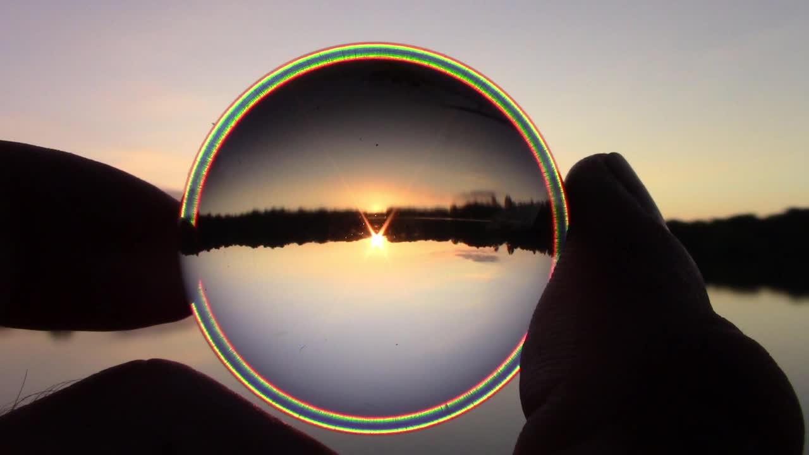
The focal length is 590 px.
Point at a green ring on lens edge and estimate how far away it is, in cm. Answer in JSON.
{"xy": [273, 85], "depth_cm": 5.8}
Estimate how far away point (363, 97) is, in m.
0.055
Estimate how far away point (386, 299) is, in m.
0.052
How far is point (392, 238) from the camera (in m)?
0.052
